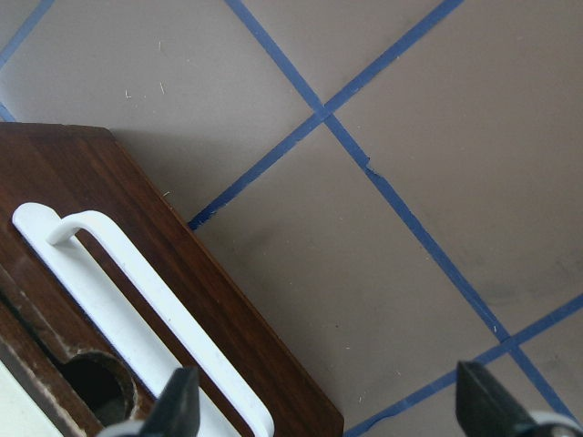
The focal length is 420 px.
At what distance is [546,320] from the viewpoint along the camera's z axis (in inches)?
13.29

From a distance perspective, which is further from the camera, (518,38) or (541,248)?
(541,248)

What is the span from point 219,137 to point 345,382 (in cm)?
24.8

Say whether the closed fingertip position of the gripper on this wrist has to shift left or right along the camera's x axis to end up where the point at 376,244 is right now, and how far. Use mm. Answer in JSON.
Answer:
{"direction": "right", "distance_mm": 57}

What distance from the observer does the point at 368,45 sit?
0.329 m

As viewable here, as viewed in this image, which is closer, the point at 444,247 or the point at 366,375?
the point at 444,247

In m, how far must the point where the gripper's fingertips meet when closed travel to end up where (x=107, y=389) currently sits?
0.124

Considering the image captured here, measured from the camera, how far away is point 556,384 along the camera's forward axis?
0.345 metres

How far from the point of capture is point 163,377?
0.230 meters

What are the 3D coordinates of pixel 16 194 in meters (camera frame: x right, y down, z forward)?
(-0.157, -0.012, 0.235)

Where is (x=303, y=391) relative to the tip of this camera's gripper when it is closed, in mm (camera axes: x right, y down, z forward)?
(-5, 91, 200)

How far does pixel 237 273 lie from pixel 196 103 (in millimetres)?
156

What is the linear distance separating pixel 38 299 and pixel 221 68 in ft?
0.764

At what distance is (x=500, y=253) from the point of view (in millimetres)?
336

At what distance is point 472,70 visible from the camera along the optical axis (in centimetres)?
31.7

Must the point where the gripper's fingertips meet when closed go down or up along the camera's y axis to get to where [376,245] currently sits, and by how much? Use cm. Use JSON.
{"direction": "up", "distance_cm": 3.5}

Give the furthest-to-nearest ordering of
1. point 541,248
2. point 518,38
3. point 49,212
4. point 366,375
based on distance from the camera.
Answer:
1. point 366,375
2. point 541,248
3. point 518,38
4. point 49,212

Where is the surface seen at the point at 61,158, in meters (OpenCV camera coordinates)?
(-0.163, -0.039, 0.290)

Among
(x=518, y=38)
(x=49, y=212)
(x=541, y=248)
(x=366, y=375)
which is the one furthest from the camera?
(x=366, y=375)

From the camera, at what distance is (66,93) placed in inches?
15.35

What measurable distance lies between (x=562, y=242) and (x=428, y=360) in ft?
0.475

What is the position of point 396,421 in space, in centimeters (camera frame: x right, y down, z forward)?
(9.0, 18.6, 38.0)

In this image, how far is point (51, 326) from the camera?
0.200 meters

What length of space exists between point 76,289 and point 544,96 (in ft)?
1.101

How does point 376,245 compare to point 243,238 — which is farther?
point 243,238

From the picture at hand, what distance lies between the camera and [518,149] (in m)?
0.320

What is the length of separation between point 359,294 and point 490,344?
0.377ft
